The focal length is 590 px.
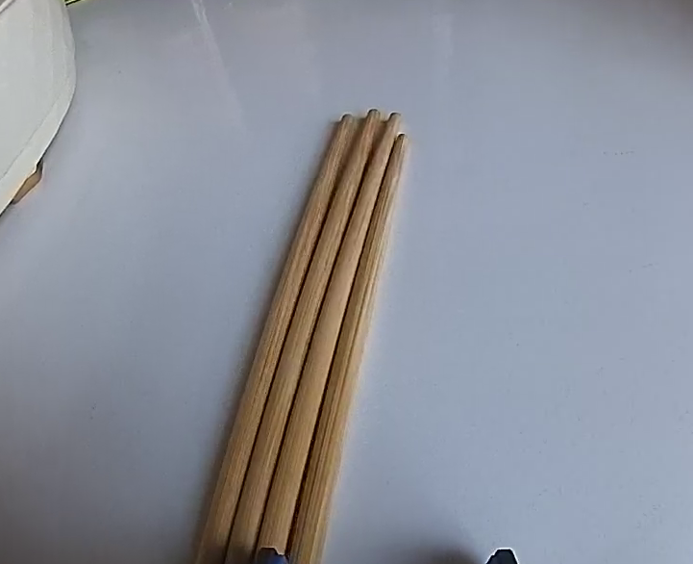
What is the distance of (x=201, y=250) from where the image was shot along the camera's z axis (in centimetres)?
18.8

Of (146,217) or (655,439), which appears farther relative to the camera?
(146,217)

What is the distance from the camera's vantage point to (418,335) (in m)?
0.156

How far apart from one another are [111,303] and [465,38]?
0.184 metres

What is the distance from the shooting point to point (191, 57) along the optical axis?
275 millimetres

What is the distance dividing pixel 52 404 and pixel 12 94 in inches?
4.92

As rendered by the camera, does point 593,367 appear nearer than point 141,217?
Yes

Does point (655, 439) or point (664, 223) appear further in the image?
point (664, 223)

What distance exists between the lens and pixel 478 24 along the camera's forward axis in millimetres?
255

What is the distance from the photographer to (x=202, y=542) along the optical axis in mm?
126

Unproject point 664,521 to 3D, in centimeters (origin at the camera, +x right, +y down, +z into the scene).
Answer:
(7.5, 5.2, 11.5)

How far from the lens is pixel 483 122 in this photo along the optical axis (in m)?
0.208

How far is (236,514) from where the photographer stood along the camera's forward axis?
12.9cm

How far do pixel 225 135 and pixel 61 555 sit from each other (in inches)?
6.32

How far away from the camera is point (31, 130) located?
21.7 cm

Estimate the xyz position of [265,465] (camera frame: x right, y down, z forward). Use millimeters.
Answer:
(-19, 43, 134)

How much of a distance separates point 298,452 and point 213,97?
0.559 feet

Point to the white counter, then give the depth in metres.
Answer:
(671, 356), 0.141 metres
